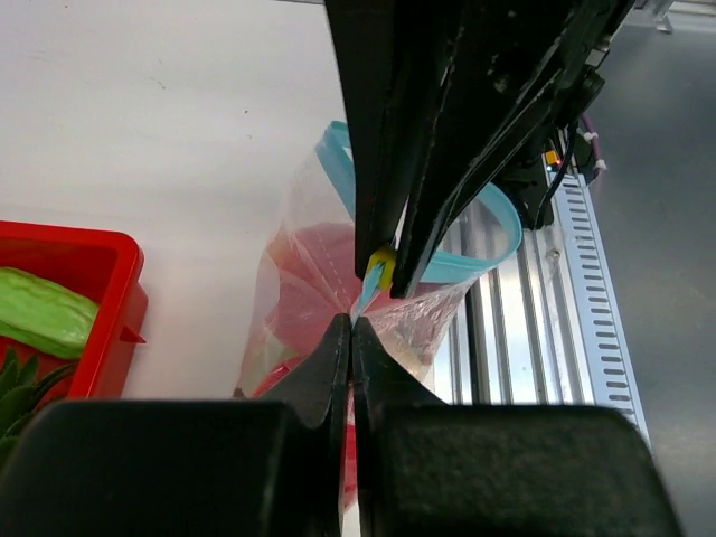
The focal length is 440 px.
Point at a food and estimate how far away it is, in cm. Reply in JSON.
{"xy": [46, 316], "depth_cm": 30.5}
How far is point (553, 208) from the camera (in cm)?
44.7
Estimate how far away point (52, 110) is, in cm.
45.5
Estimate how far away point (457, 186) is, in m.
0.11
